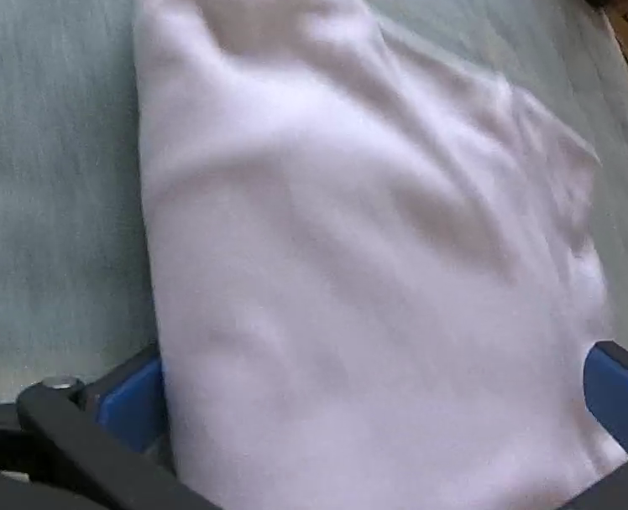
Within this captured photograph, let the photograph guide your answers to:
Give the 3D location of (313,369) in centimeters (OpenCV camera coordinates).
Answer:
(0.0, 2.7, 14.6)

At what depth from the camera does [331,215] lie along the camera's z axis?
159 millimetres

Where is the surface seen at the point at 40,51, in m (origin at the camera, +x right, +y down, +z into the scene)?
(-0.070, -0.049, 0.141)

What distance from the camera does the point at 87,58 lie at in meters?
0.150

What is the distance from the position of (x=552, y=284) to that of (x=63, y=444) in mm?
201

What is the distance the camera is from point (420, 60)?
220mm

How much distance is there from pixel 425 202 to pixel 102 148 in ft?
0.314

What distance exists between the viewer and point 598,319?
260mm

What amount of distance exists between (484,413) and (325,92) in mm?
109

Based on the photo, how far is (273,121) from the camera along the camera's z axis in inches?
6.00

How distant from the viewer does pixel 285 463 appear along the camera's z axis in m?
0.133

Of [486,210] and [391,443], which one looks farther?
[486,210]

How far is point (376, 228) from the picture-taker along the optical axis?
0.170 meters

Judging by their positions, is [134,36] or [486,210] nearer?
[134,36]

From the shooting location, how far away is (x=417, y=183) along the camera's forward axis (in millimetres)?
187

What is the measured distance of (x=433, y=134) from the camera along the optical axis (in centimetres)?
20.3

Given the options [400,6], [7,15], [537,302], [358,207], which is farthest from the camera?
[400,6]

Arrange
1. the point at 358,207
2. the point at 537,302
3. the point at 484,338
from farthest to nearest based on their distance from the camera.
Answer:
the point at 537,302 → the point at 484,338 → the point at 358,207

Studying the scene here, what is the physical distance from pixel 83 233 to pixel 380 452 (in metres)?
0.089

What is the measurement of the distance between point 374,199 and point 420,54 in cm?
7.9

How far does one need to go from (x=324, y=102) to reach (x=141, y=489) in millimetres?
123

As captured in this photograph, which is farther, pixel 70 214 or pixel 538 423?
pixel 538 423

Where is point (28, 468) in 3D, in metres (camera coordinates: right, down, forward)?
(-0.047, 0.035, 0.091)
